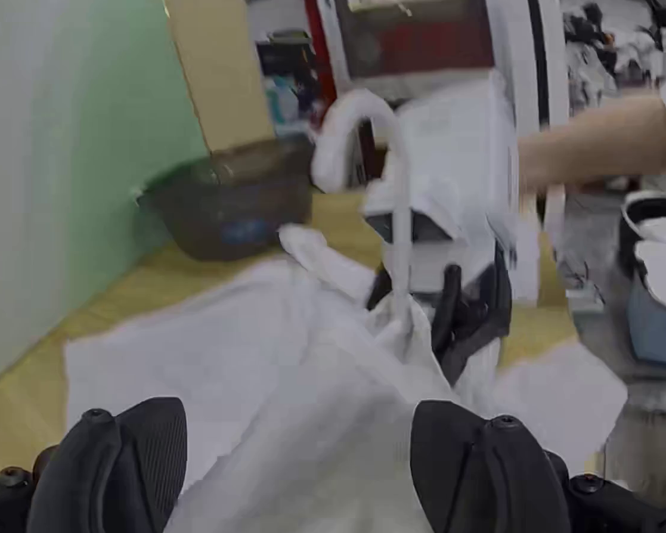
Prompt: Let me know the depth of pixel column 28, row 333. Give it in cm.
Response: Roughly 42.4 centimetres from the viewpoint.

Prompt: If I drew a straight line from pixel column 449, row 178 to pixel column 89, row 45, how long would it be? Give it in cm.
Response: It comes to 72.6 centimetres.

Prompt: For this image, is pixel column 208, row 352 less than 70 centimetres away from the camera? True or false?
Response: true

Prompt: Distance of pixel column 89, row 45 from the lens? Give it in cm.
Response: Roughly 46.3 centimetres from the viewpoint.

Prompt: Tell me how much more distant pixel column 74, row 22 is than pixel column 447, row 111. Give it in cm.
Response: Something like 18.5 centimetres.

